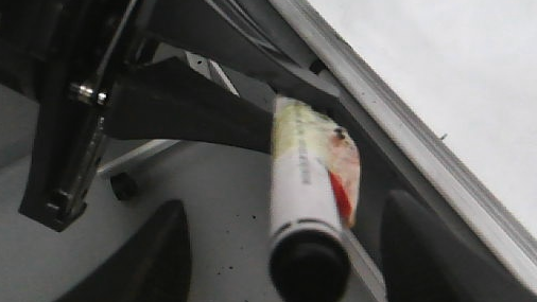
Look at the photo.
> How far apart sideways are the gripper tips and the black cap near (308, 273), and in what direction? In inches, please.
Right: 0.1 in.
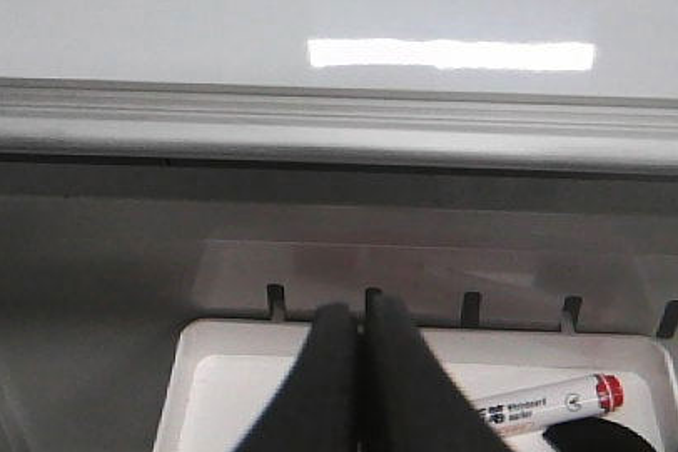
> How far apart sideways are the gripper tips and the red-capped marker near (555, 401), and in what direction? In inches, please.
Right: 3.1 in.
